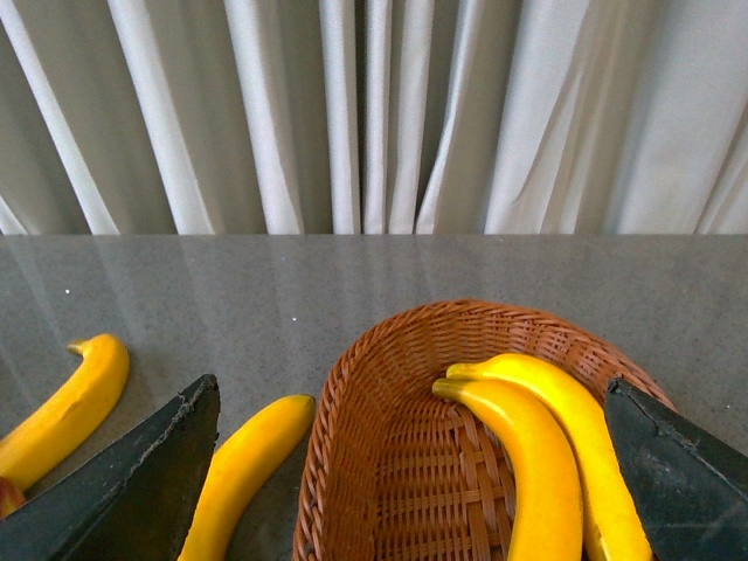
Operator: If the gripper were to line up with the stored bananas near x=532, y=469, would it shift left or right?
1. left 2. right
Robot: 2.
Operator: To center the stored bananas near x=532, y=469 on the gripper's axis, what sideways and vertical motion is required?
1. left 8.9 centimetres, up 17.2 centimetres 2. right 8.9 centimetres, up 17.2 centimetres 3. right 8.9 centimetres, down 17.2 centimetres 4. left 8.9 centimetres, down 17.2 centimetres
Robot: 3.
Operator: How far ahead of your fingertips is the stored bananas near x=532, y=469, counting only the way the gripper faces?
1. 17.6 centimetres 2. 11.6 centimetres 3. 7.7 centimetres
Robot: 2.
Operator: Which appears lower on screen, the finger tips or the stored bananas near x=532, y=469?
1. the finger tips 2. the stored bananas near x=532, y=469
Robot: 2.
